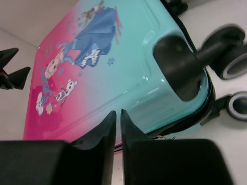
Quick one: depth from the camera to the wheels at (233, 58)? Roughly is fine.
approximately 17 cm
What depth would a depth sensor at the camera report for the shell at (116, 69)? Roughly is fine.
approximately 23 cm
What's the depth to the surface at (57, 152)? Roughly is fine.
approximately 3 cm
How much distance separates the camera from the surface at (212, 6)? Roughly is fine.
approximately 44 cm
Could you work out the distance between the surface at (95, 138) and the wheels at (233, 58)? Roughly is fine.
approximately 18 cm
